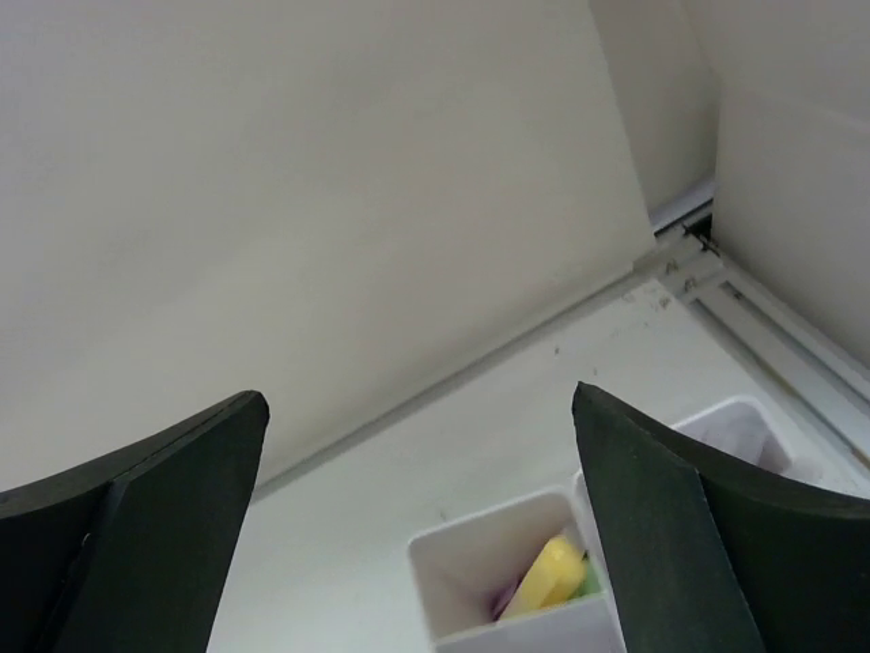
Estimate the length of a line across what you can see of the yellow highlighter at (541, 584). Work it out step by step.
Actual size ~ 2.2 cm
Edges: (527, 574), (566, 601)
Size in the image = sqrt((566 - 527)**2 + (601 - 574)**2) = 47 px
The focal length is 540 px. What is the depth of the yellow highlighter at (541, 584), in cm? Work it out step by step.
Depth = focal length * actual size / size in the image = 540 * 2.2 / 47 = 25.3 cm
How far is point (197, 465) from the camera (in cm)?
10.8
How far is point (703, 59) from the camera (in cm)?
40.1
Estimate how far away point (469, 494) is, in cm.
44.3
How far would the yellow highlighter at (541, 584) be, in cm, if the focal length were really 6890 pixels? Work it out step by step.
Depth = focal length * actual size / size in the image = 6890 * 2.2 / 47 = 322.5 cm
